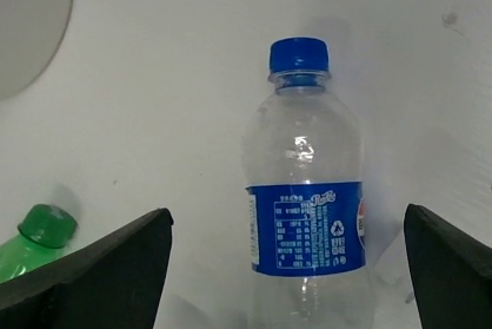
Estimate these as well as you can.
[request] Between the blue-capped bottle at (313, 298) and the green bottle at (46, 230), which sits closer to the robot's fingertips?
[A] the green bottle
[B] the blue-capped bottle
[reply] B
[request] Taking the blue cap at (297, 53) as the fixed target, in which direction, right or left, must the green bottle at (46, 230) travel within the frame?
[A] right
[B] left
[reply] A
[request] Looking at this image, if the gripper moves 20 cm forward, will the fingertips travel beyond the blue cap at (297, 53)?
[A] No
[B] Yes
[reply] B
[request] Which way in the image, up or down, should the robot move the blue cap at (297, 53) to put it at the green bottle at (46, 230)?
[A] down
[B] up
[reply] A
